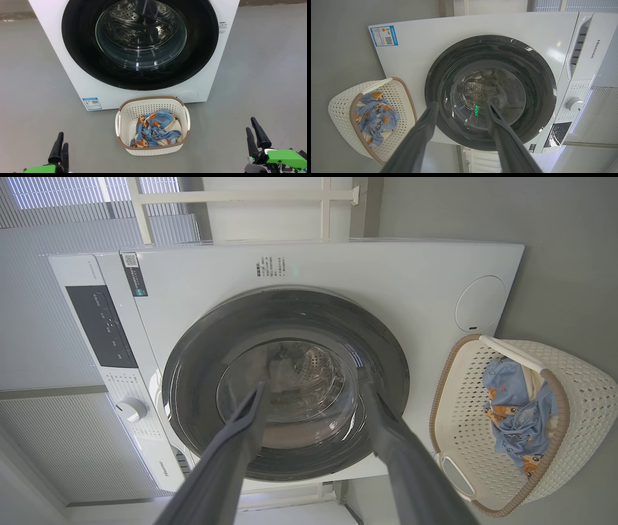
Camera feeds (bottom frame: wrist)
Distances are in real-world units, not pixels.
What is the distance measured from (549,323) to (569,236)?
13.3 centimetres

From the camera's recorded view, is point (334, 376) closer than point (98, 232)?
Yes

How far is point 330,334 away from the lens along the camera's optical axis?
37.3 cm

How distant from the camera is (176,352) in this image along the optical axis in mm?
351

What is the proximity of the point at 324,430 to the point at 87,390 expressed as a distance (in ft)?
4.587

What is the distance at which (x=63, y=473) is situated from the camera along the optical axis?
1423 mm

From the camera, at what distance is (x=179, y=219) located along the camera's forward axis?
3.157 feet

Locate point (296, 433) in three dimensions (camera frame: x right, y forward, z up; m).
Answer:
(-0.024, 0.502, -0.182)

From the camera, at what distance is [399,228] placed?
81.0 cm

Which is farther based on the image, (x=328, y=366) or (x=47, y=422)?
(x=47, y=422)

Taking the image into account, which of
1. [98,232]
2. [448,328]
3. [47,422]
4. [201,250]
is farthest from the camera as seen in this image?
[47,422]

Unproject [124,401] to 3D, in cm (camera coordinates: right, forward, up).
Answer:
(-33.5, 42.5, -9.9)

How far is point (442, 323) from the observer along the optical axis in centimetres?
42.2

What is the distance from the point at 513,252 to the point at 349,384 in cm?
35.9

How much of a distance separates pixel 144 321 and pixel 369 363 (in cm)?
36.8

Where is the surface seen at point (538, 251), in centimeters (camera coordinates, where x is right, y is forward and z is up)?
(38.7, 38.1, 16.0)

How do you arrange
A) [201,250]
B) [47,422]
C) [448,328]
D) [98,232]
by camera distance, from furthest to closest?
[47,422] → [98,232] → [448,328] → [201,250]

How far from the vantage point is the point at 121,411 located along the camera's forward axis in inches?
17.10

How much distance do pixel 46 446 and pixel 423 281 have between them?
210.9 cm

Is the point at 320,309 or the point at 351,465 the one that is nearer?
the point at 320,309

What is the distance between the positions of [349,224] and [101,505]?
7.713 ft

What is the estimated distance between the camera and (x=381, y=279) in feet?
1.232

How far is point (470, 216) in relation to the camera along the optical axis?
1.692 feet
